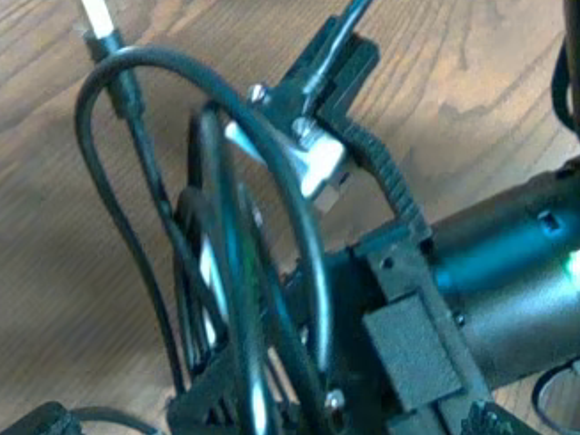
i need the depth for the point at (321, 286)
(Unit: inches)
Roughly 5.5 in
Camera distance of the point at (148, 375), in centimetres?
Roughly 30.5 cm
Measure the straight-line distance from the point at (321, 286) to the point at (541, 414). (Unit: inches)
Roughly 10.9 in
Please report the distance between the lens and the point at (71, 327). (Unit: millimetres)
Roughly 305 mm
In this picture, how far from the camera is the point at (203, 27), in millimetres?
Roughly 417 mm
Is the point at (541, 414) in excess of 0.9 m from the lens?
No
